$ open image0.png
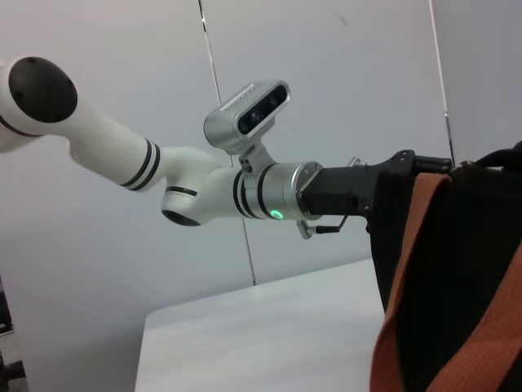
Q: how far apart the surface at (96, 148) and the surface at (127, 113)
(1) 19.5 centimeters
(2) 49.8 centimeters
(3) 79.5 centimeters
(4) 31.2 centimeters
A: (4)
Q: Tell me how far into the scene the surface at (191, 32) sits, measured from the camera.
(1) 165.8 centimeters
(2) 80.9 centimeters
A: (2)
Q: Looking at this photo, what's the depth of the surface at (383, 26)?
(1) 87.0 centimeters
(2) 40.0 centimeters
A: (1)
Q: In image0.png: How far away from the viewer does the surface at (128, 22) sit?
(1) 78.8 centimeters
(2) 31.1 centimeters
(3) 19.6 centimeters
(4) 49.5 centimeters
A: (1)
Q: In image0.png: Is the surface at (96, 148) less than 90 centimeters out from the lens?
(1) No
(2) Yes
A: (2)
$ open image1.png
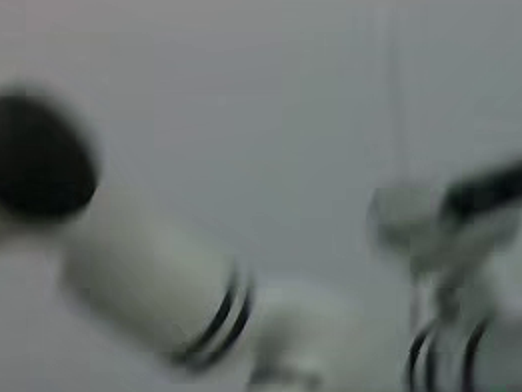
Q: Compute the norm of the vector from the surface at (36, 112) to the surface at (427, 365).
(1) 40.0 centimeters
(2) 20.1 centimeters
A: (2)
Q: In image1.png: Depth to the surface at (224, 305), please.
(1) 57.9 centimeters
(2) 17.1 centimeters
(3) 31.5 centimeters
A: (1)
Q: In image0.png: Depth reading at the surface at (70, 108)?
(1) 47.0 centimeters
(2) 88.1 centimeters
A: (1)
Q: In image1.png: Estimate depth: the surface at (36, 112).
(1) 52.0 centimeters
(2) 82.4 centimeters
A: (1)
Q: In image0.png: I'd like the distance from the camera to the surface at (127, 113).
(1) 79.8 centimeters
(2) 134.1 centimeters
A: (1)
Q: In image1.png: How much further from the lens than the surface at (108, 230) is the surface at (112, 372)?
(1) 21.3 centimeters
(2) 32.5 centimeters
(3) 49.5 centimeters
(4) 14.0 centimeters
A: (2)
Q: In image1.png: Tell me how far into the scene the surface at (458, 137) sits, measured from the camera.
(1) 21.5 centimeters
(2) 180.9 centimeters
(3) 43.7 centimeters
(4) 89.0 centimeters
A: (4)
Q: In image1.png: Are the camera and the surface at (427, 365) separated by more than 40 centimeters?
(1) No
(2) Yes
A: (2)
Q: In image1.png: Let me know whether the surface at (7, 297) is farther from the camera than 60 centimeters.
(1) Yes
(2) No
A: (1)
